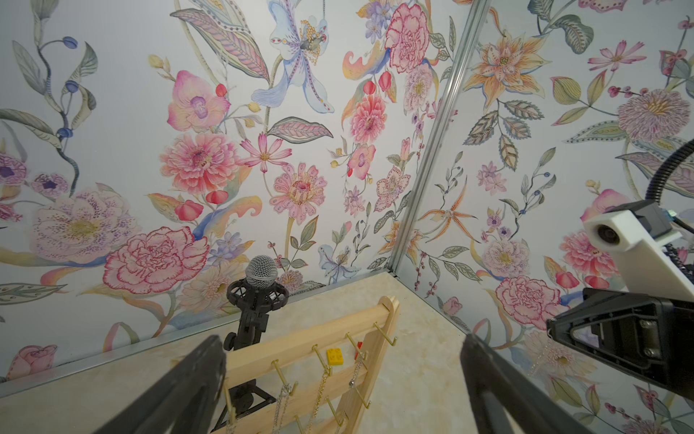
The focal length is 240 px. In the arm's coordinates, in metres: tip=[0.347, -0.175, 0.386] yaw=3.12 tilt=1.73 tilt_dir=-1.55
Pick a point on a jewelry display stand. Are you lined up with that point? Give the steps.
Jewelry display stand: at (264, 357)
Spot straight below the gripper: below the image
Gap right in the image ≈ -0.042 m
Gap up in the image ≈ 0.081 m
Image right, in the arm's axes = (cos(yaw), sin(yaw)) = (cos(3.12), sin(3.12)) = (-1.000, 0.022)
Image up, in the arm's axes = (-sin(yaw), cos(yaw)) = (-0.022, -1.000)
Move = gap right × image right + gap up × image up = -0.042 × (-1.000, 0.022) + 0.081 × (-0.022, -1.000) = (0.040, -0.082) m
Goal = tip + move = (0.347, -0.175) + (0.040, -0.082) = (0.387, -0.257) m
Distance to move = √(0.040² + (-0.082)²) = 0.091 m
Lined up (within 0.02 m)? 0.091 ≥ 0.02, so no
